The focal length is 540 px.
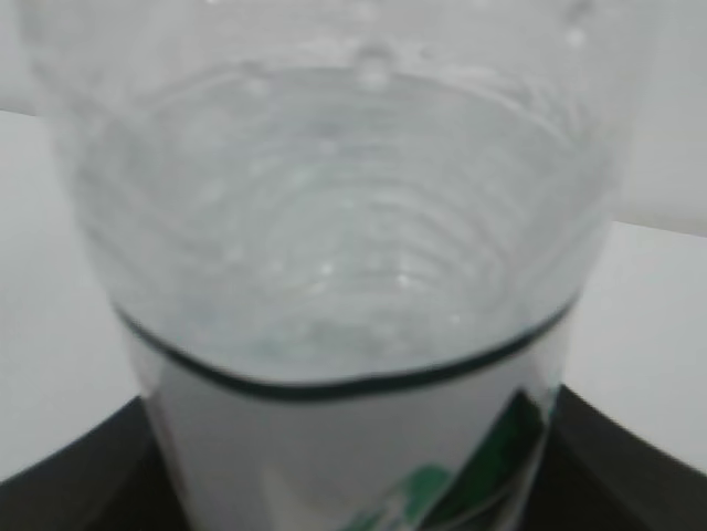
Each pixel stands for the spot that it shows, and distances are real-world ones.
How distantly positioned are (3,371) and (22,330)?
2.8 centimetres

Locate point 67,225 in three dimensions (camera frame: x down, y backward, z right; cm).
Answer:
(-1.4, -37.7, -19.9)

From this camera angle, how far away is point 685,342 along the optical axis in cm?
28.1

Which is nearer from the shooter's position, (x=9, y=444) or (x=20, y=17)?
(x=9, y=444)

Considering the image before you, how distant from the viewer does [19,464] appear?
9.44 inches

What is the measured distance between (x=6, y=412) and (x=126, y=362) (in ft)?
0.18

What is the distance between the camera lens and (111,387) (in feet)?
0.89

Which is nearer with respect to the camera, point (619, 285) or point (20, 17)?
point (619, 285)

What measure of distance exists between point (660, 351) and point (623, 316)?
0.084 feet

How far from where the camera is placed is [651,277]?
1.052ft

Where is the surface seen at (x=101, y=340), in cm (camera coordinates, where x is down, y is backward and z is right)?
(5.1, -29.4, -13.7)

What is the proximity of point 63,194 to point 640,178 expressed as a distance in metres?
0.40

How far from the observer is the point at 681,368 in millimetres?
268

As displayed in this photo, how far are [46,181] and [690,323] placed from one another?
44.6cm

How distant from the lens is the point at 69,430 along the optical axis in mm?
252

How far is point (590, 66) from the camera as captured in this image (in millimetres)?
316

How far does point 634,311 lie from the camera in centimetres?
30.0

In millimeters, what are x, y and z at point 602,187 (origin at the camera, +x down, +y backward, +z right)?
(-38, -352, 159)

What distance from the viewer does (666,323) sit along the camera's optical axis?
0.29 metres

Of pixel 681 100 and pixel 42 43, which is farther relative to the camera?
pixel 42 43

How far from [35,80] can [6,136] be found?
64 mm
